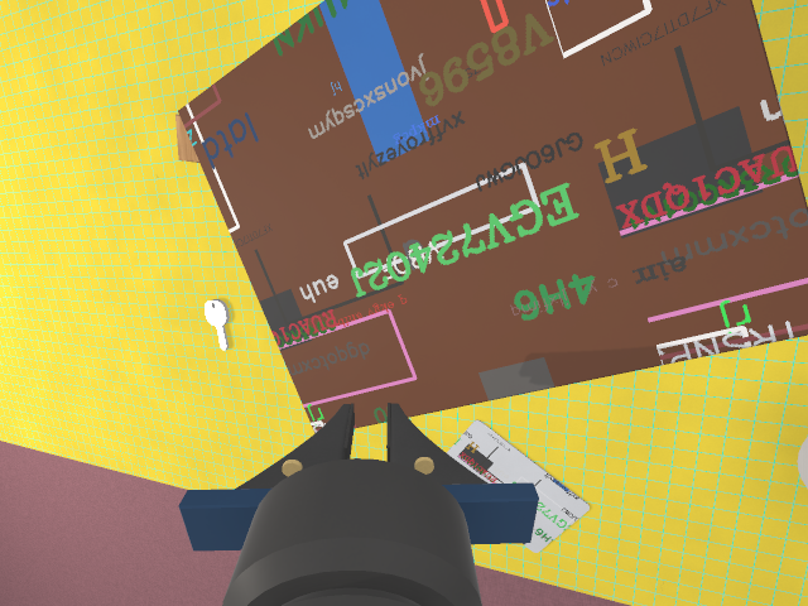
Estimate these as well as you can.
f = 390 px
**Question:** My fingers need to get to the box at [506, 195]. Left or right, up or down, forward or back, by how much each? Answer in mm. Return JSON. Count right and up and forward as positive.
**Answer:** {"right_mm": 52, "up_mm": 79, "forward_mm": 26}

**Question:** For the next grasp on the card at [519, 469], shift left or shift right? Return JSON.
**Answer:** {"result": "right"}

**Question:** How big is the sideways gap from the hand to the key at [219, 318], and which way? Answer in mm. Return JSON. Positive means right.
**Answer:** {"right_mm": -127}

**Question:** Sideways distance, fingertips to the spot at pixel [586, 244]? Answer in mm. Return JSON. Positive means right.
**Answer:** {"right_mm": 79}

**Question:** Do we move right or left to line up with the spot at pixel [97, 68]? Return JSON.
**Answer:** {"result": "left"}

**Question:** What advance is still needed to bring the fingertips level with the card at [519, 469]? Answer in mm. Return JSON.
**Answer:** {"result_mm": 61}

